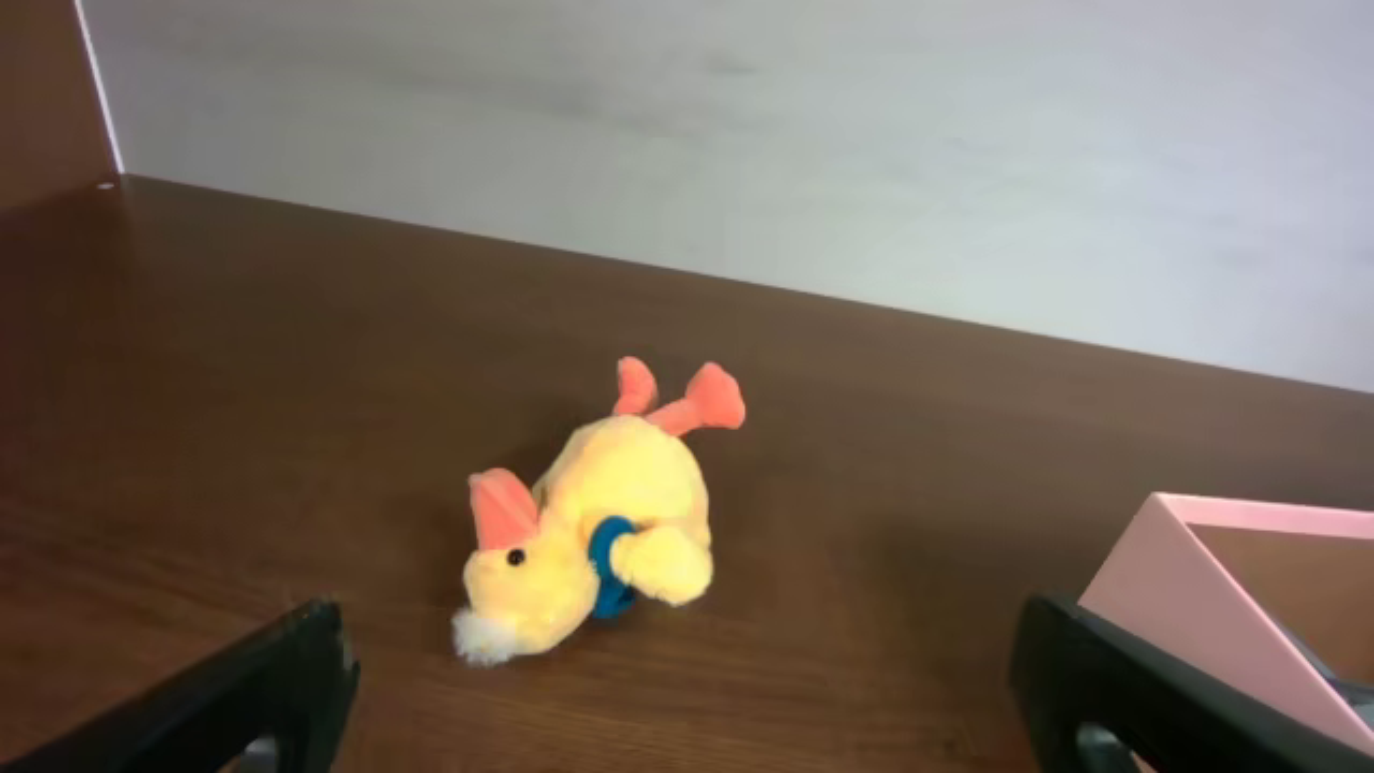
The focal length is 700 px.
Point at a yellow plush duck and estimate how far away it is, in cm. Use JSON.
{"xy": [593, 537], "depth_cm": 26.9}
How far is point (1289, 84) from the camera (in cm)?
50.7
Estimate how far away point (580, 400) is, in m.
0.43
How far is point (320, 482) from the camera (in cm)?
33.5
